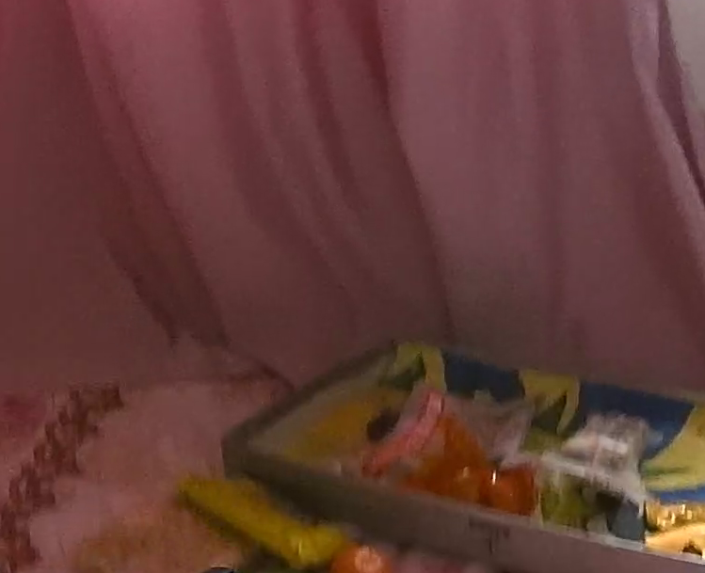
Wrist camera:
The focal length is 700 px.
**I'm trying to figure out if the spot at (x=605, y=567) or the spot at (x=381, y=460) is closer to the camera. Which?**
the spot at (x=605, y=567)

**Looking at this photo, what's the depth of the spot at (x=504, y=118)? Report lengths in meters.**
0.607 m

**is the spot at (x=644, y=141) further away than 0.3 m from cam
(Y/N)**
Y

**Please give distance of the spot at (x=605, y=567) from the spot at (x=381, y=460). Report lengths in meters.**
0.137 m

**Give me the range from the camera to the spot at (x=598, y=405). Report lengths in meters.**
0.550 m

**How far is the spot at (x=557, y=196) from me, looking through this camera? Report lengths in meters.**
0.631 m

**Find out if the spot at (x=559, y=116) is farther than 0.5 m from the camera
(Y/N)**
Y

